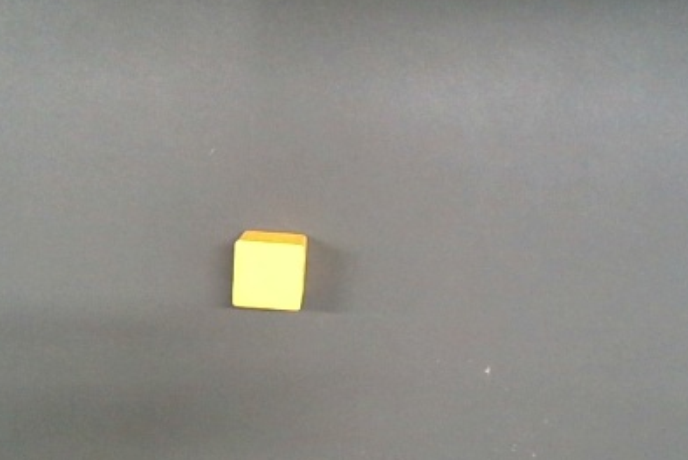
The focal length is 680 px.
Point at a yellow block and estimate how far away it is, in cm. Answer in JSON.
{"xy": [271, 261], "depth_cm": 49.7}
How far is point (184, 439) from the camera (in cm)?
58.0
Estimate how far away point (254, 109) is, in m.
0.524
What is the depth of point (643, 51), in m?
0.516
